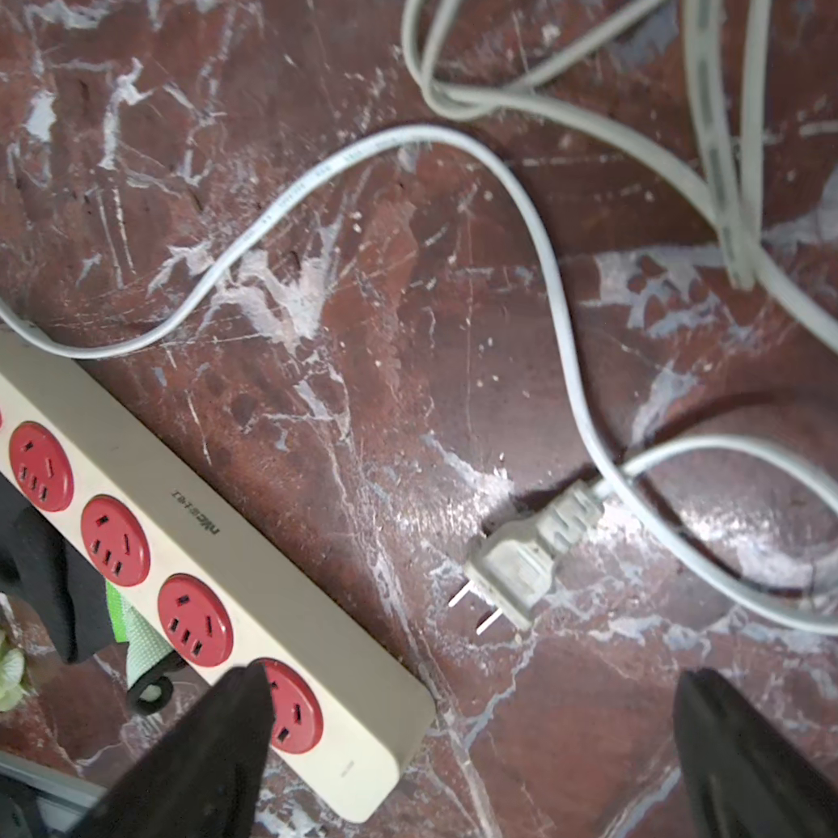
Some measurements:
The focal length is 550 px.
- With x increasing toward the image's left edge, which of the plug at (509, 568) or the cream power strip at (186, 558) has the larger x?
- The cream power strip
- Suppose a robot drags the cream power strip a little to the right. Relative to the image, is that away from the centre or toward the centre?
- Toward the centre
